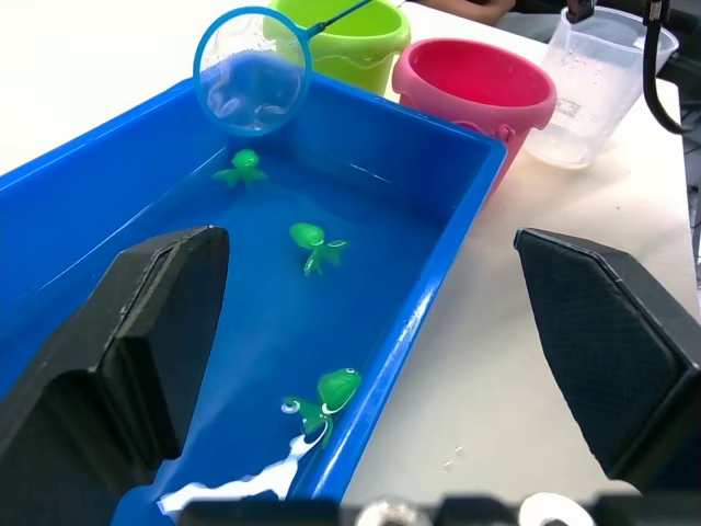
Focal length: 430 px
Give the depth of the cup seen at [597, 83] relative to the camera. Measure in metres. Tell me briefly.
Close to 0.365 m.
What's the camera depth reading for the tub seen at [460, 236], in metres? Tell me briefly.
It's about 0.213 m away.
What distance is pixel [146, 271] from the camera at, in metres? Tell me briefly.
Approximately 0.067 m.
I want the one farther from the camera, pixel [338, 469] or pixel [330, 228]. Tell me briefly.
Farther: pixel [330, 228]
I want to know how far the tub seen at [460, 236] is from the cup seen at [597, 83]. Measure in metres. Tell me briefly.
0.259 m
